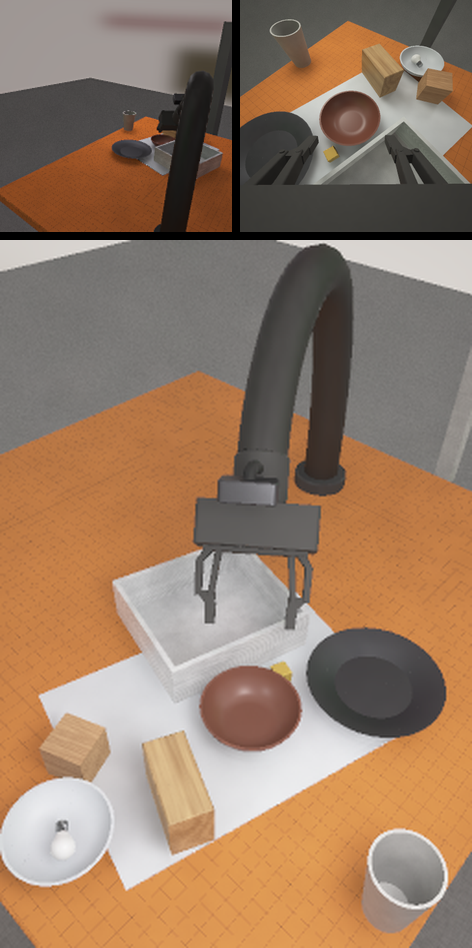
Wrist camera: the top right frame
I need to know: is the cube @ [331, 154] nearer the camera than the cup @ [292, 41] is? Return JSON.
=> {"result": true}
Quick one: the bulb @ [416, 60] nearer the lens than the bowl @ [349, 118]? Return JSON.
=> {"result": false}
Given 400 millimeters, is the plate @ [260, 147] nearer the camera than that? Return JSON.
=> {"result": true}
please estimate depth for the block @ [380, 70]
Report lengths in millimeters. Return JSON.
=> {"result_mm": 233}
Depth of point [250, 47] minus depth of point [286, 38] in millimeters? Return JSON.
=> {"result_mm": 1590}
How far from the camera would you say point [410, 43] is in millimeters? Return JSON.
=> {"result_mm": 1797}
